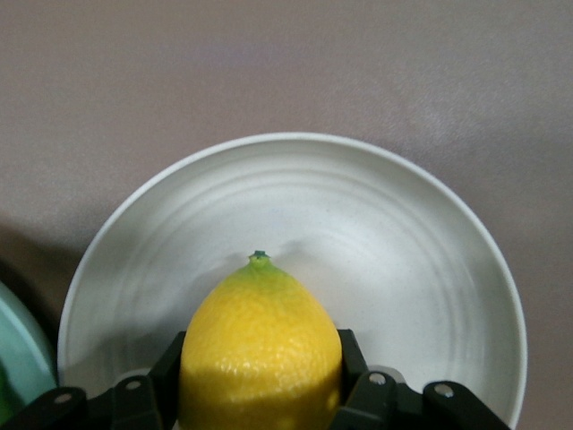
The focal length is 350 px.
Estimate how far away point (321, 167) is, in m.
0.151
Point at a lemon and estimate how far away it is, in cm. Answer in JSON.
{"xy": [261, 353], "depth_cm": 11.0}
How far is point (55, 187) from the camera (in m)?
0.158
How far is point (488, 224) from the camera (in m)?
0.160
